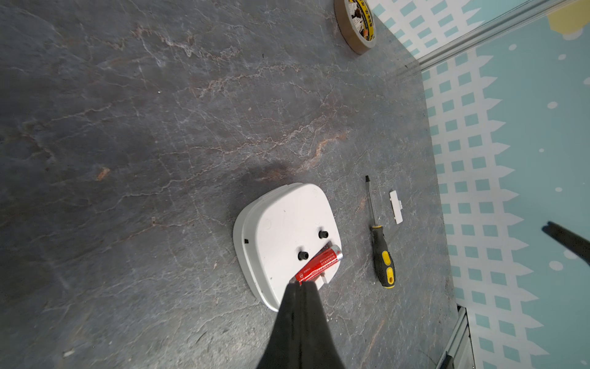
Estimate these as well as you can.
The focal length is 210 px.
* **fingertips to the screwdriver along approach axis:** 159 mm
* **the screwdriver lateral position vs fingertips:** 124 mm right
